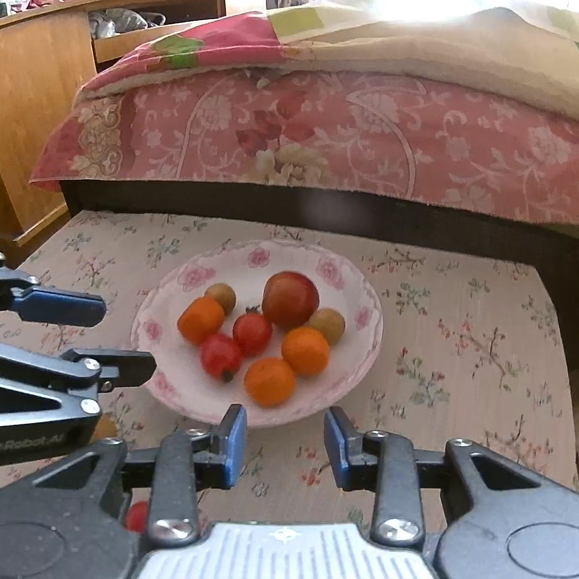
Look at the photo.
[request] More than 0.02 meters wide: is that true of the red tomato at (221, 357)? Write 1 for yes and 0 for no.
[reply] 1
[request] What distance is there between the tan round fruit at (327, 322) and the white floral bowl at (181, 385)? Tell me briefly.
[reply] Best guess: 0.110 meters.
